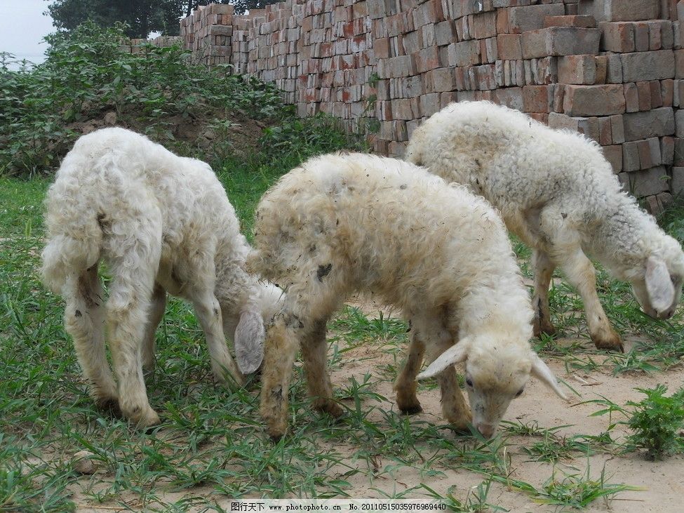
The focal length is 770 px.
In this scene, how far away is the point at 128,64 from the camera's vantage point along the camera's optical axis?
44.9 ft

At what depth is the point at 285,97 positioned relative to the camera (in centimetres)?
1563

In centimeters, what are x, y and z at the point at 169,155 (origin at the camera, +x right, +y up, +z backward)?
(-101, 59, -452)

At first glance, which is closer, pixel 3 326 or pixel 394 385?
pixel 394 385

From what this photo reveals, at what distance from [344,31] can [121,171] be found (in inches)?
389

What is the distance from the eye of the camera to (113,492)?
133 inches

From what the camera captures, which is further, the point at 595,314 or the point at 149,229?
the point at 595,314

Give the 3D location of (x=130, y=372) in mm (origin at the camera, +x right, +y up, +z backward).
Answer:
(-1113, -608, -4051)

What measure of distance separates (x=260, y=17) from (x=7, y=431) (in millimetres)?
14850

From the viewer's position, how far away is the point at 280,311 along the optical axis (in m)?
4.03

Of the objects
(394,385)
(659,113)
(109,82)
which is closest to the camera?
(394,385)

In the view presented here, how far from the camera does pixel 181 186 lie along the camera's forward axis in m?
4.44

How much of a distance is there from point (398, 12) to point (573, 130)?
166 inches

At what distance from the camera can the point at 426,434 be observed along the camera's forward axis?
4.03 meters

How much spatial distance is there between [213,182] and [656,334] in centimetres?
341

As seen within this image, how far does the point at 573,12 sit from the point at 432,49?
193 centimetres

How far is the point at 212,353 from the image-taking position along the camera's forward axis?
4.72m

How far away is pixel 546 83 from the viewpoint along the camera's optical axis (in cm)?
787

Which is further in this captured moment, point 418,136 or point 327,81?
point 327,81

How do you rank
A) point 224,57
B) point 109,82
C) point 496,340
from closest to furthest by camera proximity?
1. point 496,340
2. point 109,82
3. point 224,57

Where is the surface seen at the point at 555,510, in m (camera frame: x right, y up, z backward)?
(0.90, -1.07, -3.26)

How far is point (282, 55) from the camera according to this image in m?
15.8

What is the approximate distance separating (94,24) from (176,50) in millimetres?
2526
